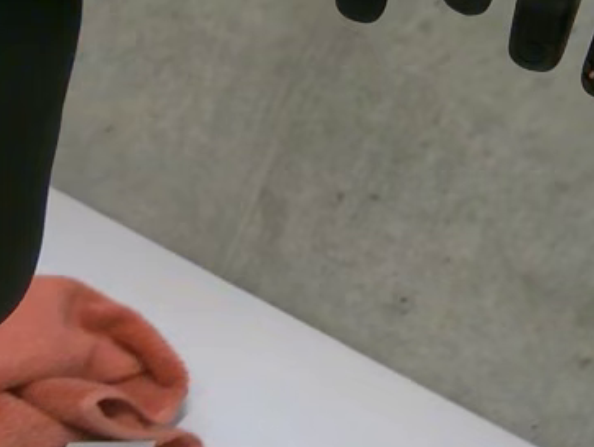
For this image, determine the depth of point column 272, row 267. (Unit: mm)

761

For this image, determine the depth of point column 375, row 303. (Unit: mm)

721

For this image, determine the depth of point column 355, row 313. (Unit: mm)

729

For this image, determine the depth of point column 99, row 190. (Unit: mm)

834

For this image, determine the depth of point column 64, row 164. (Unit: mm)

848

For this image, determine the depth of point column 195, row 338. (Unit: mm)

591

